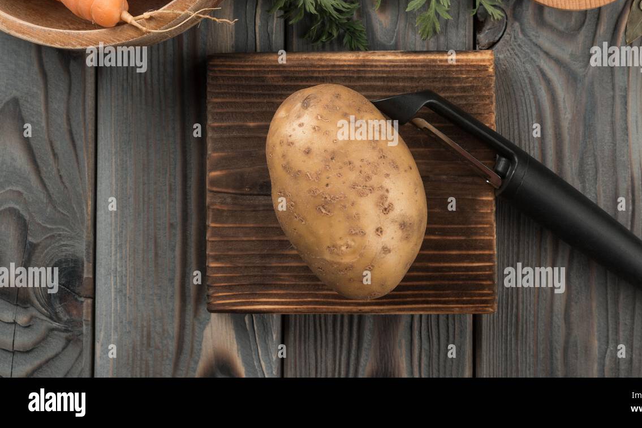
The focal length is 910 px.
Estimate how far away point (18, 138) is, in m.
0.456
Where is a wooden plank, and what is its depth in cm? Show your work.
Position in the image: (255, 222)
Opposite edges: (206, 171), (493, 202)
Size in pixels = sqrt((493 - 206)^2 + (202 - 171)^2) = 289 px
Actual size: about 13.8 cm
Distance from the camera = focal length * actual size / size in pixels = 910 * 13.8 / 289 = 43.5 cm
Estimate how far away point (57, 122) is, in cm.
45.6
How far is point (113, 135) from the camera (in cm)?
45.5
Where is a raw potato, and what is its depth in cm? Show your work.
Position in the image: (345, 193)
Opposite edges: (299, 90), (389, 292)
Size in pixels = sqrt((389 - 299)^2 + (292 - 90)^2) = 221 px
Actual size: about 9.4 cm
Distance from the camera = focal length * actual size / size in pixels = 910 * 9.4 / 221 = 38.7 cm
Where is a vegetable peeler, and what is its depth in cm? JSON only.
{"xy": [558, 208], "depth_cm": 42.7}
